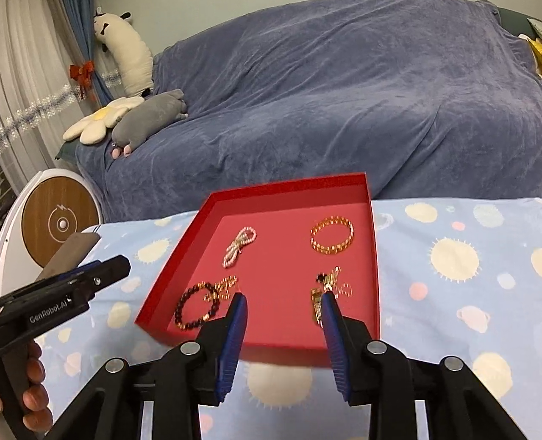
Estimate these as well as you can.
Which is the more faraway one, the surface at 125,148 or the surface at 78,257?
The surface at 125,148.
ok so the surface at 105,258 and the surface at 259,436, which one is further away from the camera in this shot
The surface at 105,258.
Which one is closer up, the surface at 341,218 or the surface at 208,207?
The surface at 341,218.
